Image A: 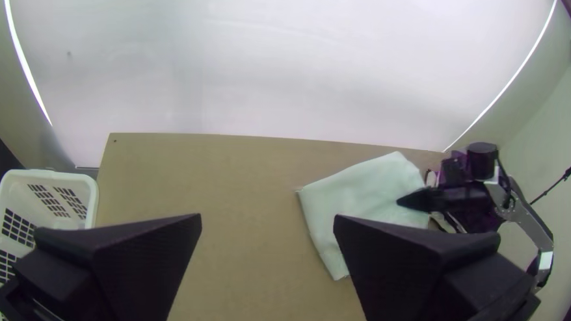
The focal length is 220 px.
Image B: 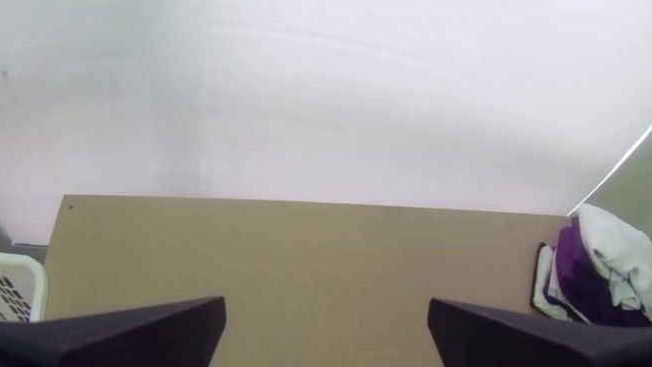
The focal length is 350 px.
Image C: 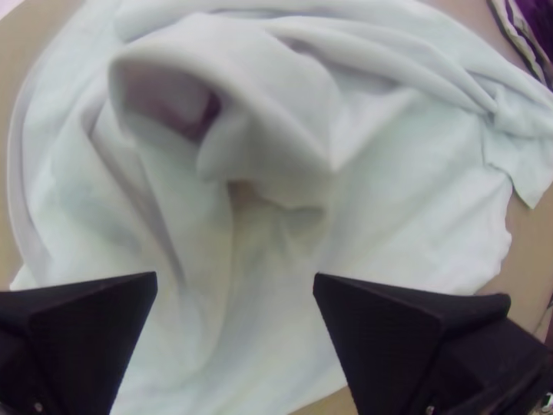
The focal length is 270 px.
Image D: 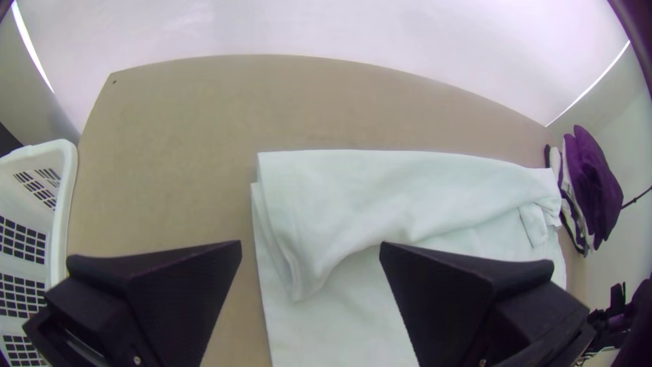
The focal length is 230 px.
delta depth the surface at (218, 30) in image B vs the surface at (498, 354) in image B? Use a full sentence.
Along the depth axis, the surface at (218, 30) in image B lies beyond the surface at (498, 354) in image B by 0.423 metres.
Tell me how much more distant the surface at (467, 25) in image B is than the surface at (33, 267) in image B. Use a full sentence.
Depth-wise, the surface at (467, 25) in image B exceeds the surface at (33, 267) in image B by 0.186 metres.
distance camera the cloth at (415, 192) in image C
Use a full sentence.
From where the picture was taken, the cloth at (415, 192) in image C is about 0.180 metres away.
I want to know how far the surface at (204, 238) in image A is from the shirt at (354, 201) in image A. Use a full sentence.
Taking depth into account, the surface at (204, 238) in image A and the shirt at (354, 201) in image A are 0.305 metres apart.
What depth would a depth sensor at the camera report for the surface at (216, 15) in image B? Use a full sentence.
From where the picture was taken, the surface at (216, 15) in image B is about 0.468 metres away.
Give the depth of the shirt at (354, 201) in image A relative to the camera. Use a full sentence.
In camera coordinates, the shirt at (354, 201) in image A has a depth of 0.442 metres.
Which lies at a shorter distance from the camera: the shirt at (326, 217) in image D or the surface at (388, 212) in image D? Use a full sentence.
In the depth comparison of the shirt at (326, 217) in image D and the surface at (388, 212) in image D, the closer one is the shirt at (326, 217) in image D.
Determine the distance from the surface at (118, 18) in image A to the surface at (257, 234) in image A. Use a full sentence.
Between the surface at (118, 18) in image A and the surface at (257, 234) in image A, the distance is 0.583 metres.
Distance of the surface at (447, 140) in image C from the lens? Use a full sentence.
Seen from the camera, the surface at (447, 140) in image C lies at a depth of 0.191 metres.
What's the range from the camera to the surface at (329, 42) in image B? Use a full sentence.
By my estimate, the surface at (329, 42) in image B is 0.545 metres from the camera.
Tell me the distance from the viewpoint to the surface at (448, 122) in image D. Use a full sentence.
In camera coordinates, the surface at (448, 122) in image D has a depth of 0.307 metres.
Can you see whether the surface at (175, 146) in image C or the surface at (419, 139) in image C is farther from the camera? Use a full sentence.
Ranking the surface at (175, 146) in image C and the surface at (419, 139) in image C by depth, the farther comes out as the surface at (419, 139) in image C.
